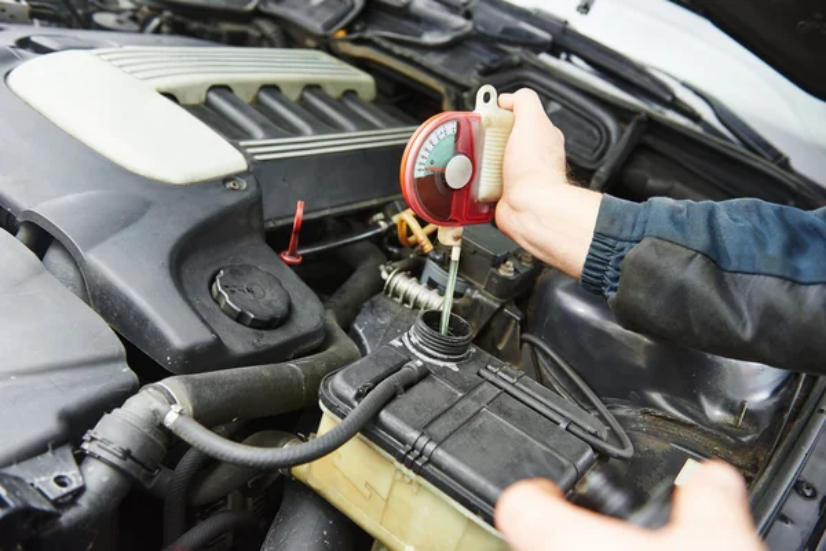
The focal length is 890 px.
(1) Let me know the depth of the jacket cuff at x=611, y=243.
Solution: about 79.2 centimetres
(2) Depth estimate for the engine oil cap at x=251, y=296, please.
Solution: about 89.4 centimetres
